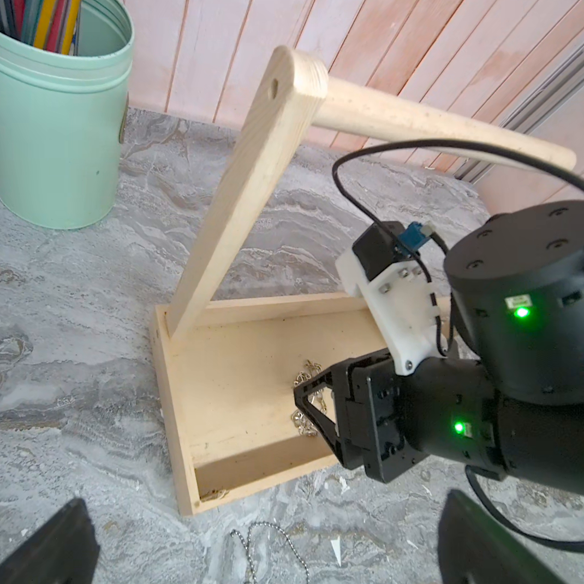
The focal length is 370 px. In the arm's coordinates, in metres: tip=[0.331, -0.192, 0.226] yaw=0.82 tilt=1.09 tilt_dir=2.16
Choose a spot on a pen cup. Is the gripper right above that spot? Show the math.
Pen cup: pixel (46, 136)
Where the gripper would land: (143, 538)
Error right in the image ≈ -0.120 m
Error up in the image ≈ 0.223 m
Image right, in the arm's axes = (cos(yaw), sin(yaw)) = (cos(0.82), sin(0.82)) = (0.682, 0.731)
Image up, in the arm's axes = (-sin(yaw), cos(yaw)) = (-0.731, 0.682)
Move = error right · image right + error up · image up = -0.120 · (0.682, 0.731) + 0.223 · (-0.731, 0.682) = (-0.245, 0.064) m
New position = tip + move = (0.331, -0.192) + (-0.245, 0.064) = (0.086, -0.128) m
Length of the move = √((-0.245)² + 0.064²) = 0.253 m
Lined up (within 0.02 m)? 0.253 ≥ 0.02, so no
